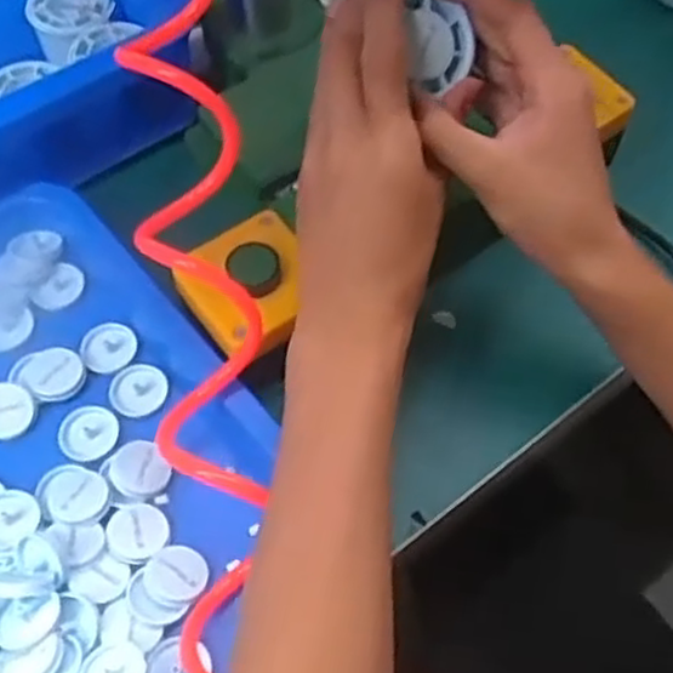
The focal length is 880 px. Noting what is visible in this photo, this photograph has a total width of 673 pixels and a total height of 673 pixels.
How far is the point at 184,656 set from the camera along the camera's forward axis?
0.409 metres

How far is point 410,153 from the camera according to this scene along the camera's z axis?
388 millimetres

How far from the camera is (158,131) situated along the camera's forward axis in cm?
56.5

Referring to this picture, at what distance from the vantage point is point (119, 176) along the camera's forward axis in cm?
57.7

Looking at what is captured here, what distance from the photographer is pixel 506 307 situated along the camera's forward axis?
20.91 inches

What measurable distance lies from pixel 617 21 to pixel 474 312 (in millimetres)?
305

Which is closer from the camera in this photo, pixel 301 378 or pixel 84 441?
pixel 301 378

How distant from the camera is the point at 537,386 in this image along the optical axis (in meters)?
0.533

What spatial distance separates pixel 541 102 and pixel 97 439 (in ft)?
0.947

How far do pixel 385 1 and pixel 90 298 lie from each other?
253mm

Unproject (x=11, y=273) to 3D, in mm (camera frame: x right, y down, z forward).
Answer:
(-188, -37, 520)

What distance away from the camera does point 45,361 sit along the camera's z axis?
496 mm

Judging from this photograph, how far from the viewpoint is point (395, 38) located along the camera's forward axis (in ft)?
1.262

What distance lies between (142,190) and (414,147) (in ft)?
0.853

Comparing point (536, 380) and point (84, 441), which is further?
point (536, 380)

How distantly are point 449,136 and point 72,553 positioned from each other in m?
0.271

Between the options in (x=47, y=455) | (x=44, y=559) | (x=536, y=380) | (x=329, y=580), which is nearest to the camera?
(x=329, y=580)

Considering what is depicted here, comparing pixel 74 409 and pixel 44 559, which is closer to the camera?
pixel 44 559

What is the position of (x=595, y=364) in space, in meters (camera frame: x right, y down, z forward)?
(0.152, 0.016, 0.507)

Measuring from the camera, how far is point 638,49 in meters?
0.663

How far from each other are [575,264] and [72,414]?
0.279 m

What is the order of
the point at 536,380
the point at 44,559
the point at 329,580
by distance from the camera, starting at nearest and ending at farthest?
the point at 329,580, the point at 44,559, the point at 536,380

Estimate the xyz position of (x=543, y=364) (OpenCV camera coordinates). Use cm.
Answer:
(12.6, 1.7, 52.8)
